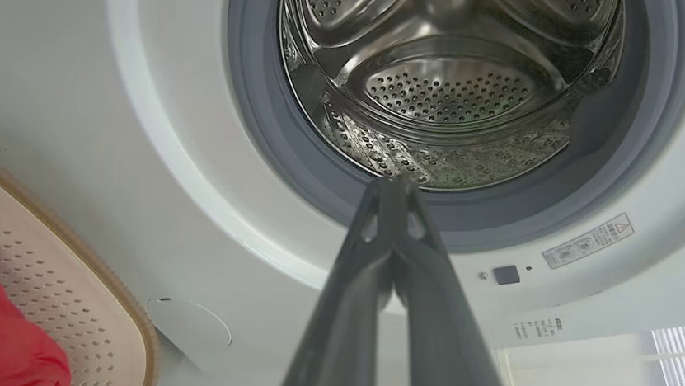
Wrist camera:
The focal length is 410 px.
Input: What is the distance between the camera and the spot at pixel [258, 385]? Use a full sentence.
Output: The estimated depth of the spot at pixel [258, 385] from the camera is 74.2cm.
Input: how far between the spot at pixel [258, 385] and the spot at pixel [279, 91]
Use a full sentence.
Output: The vector from the spot at pixel [258, 385] to the spot at pixel [279, 91] has a length of 56.4cm.
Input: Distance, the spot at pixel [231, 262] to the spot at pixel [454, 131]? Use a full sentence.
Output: The distance separating the spot at pixel [231, 262] and the spot at pixel [454, 131] is roughly 48.2cm.
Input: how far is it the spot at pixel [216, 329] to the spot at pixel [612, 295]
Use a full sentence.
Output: The spot at pixel [216, 329] and the spot at pixel [612, 295] are 45.1cm apart.
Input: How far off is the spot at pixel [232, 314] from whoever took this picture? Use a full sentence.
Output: Along the camera's viewing axis, the spot at pixel [232, 314] is 51.3cm out.
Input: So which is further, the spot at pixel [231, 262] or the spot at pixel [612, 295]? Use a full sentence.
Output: As for the spot at pixel [231, 262] and the spot at pixel [612, 295], the farther away is the spot at pixel [231, 262].
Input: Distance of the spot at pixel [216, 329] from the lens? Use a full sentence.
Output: The distance between the lens and the spot at pixel [216, 329] is 54.0cm.
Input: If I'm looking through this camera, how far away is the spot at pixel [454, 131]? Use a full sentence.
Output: From where the picture was taken, the spot at pixel [454, 131] is about 75.0cm away.
